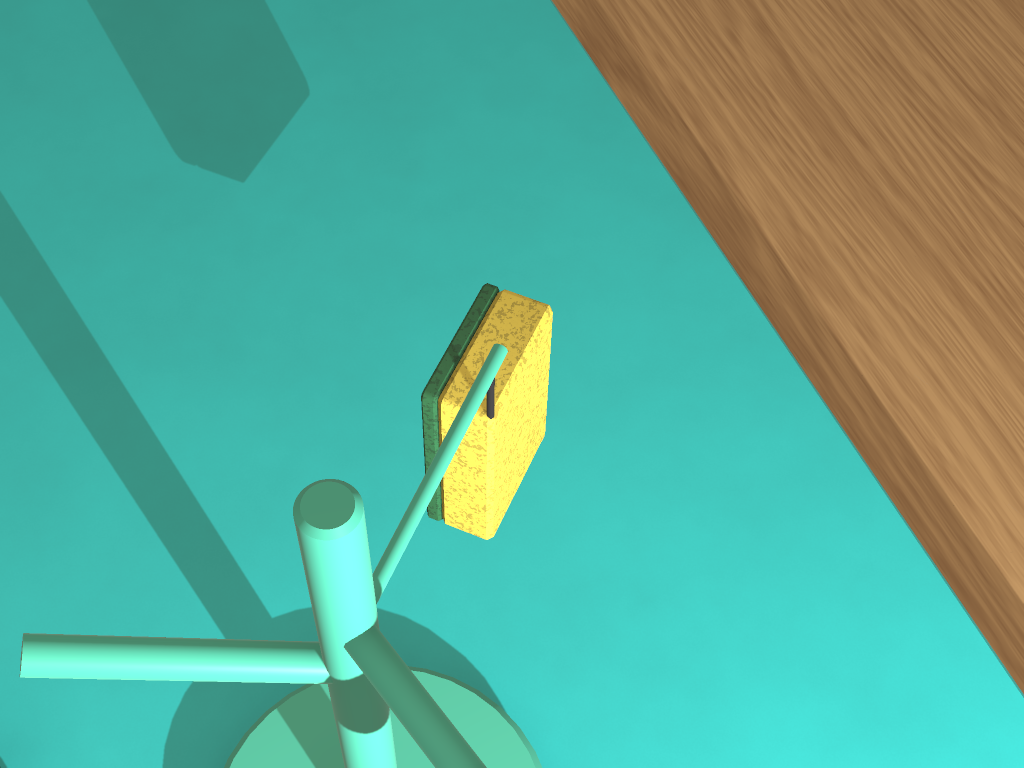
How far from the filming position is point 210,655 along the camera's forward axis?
456 millimetres

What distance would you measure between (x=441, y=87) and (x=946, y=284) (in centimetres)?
84.8

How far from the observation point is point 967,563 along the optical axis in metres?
1.367

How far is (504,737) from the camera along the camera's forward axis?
0.616 m

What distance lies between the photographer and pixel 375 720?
49.4cm

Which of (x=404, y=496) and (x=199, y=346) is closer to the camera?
(x=404, y=496)

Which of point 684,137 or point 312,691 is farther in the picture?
point 684,137

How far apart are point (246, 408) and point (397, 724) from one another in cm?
17.7

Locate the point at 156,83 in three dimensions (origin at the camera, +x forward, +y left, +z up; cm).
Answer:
(83.5, 19.0, 16.1)

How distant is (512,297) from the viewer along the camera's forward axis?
562mm

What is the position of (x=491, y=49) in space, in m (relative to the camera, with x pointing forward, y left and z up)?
(0.853, 0.011, 0.183)

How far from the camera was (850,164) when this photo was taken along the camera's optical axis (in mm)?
1630

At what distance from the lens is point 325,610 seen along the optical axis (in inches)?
16.79

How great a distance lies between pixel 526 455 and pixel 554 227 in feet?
0.676

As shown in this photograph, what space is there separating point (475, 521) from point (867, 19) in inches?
51.87

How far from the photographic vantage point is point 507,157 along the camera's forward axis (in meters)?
0.809

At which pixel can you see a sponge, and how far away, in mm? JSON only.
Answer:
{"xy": [516, 412], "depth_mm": 562}

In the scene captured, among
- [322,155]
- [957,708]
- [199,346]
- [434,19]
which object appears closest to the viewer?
[957,708]
